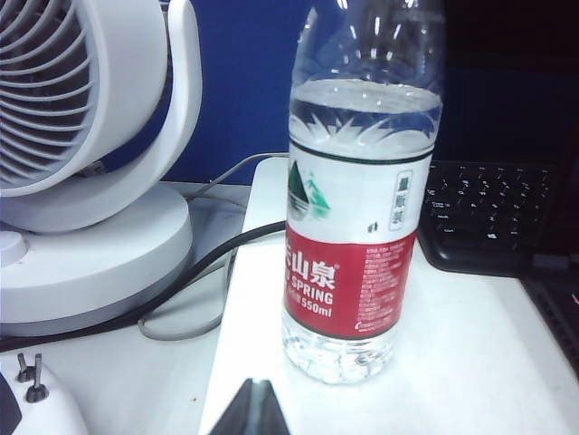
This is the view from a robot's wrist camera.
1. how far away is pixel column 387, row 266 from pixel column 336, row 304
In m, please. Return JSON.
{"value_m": 0.029}
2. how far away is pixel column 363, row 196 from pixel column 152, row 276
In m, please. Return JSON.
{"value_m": 0.224}
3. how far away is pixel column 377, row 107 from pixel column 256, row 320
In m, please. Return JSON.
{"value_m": 0.156}
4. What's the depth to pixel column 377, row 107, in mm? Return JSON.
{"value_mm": 151}
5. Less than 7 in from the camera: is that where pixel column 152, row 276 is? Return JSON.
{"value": false}
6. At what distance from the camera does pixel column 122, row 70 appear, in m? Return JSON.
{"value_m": 0.258}
